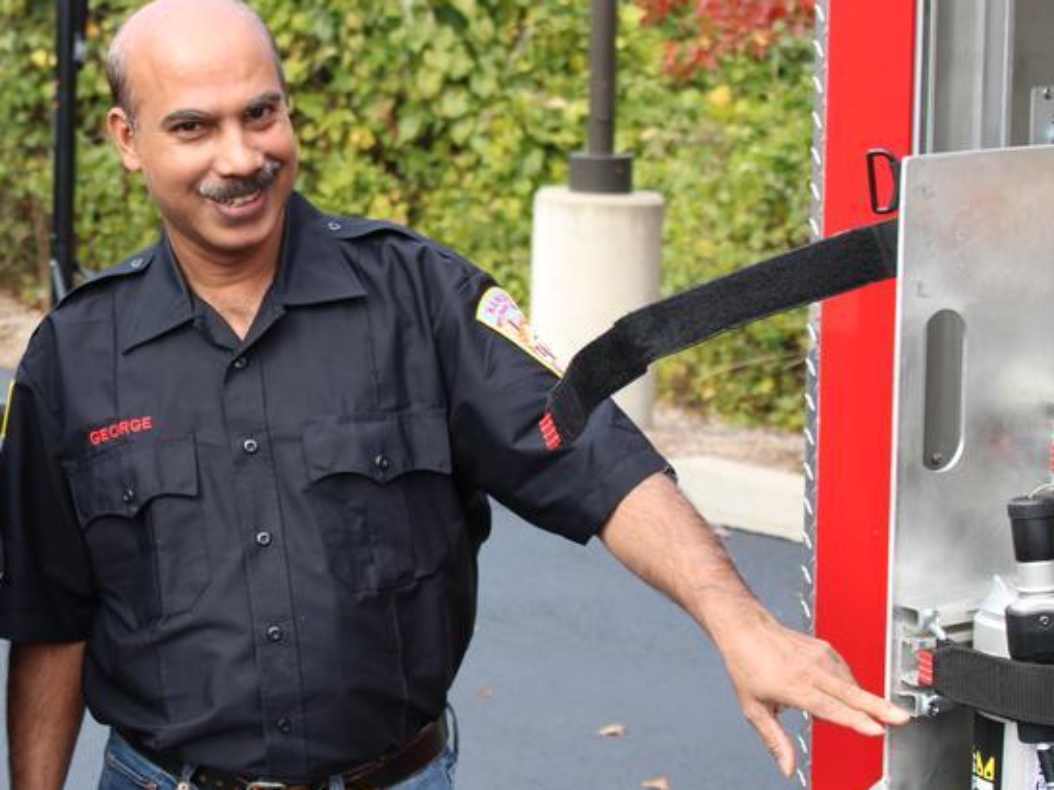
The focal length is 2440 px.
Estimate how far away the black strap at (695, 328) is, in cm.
246.9
